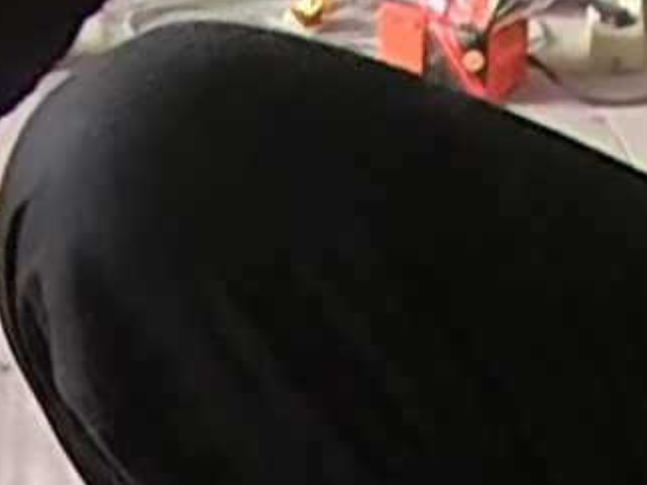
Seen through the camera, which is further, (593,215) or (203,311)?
(593,215)

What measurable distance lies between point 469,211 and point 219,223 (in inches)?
2.85

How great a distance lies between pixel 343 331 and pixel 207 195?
52 mm

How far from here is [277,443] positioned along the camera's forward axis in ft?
1.287

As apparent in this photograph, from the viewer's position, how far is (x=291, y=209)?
0.396 m

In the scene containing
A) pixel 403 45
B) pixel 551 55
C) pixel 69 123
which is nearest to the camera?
pixel 69 123

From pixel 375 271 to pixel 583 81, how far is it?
3.735ft

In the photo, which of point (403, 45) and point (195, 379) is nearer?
point (195, 379)

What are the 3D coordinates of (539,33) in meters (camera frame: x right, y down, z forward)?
(0.220, -0.214, 1.524)

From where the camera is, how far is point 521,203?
418mm

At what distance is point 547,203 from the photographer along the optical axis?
0.419 metres

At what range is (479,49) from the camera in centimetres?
139.8

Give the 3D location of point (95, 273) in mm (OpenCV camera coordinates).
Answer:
(-54, 7, 366)

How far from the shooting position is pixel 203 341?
0.384 metres

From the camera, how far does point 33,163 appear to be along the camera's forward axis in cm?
35.7

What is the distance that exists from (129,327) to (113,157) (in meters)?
0.041

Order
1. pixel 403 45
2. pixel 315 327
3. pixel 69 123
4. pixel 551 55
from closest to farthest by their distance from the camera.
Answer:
pixel 69 123 → pixel 315 327 → pixel 403 45 → pixel 551 55

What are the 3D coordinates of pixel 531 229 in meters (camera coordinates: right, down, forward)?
(0.058, -0.004, 0.418)

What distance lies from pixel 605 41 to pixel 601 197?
1.134 m

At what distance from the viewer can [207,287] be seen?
1.261ft

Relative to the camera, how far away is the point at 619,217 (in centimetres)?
42.4

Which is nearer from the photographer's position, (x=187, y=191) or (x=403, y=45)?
(x=187, y=191)

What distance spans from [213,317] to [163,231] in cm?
2.6
